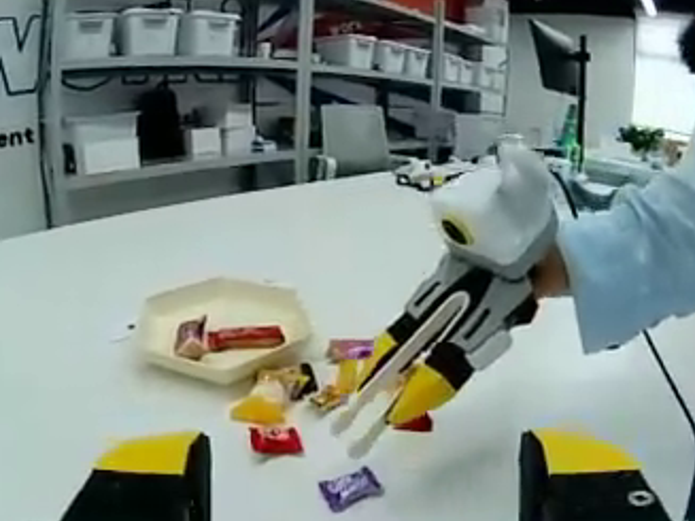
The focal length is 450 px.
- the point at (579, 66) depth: 2.05 metres.
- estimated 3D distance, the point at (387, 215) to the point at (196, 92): 2.20 metres.
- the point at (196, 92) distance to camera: 2.71 metres.
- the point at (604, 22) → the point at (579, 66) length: 3.67 metres.
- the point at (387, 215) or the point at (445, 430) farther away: The point at (387, 215).
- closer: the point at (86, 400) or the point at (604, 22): The point at (86, 400).
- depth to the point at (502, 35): 4.29 metres.
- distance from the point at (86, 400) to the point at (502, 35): 5.09 metres.
